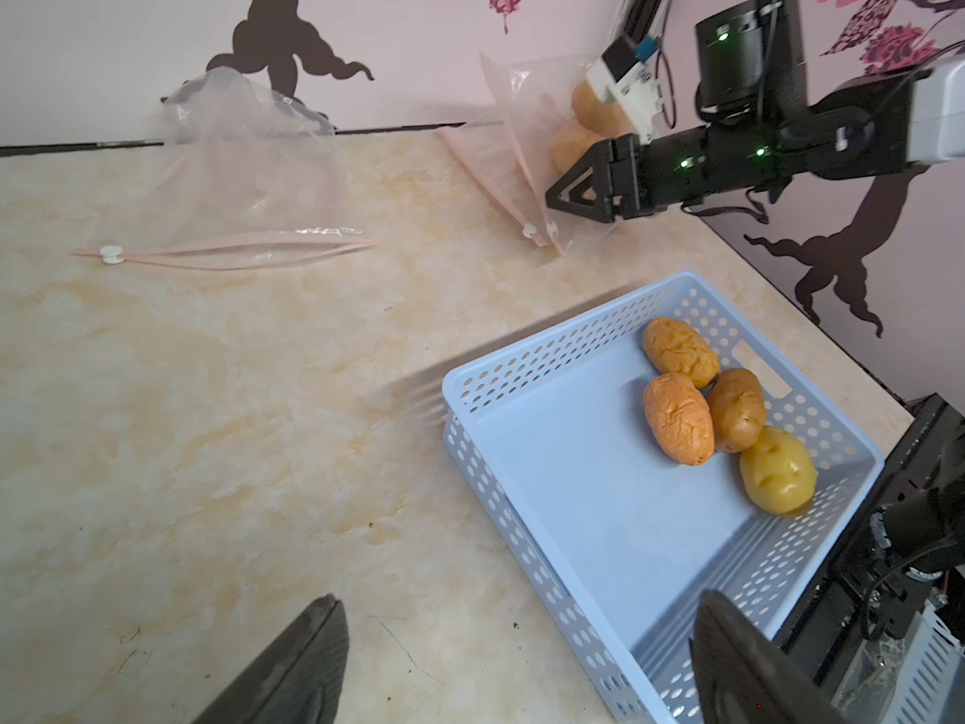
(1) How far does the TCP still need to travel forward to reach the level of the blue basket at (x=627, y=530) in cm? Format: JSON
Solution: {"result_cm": 22.7}
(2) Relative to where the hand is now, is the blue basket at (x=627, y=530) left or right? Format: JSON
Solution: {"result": "right"}
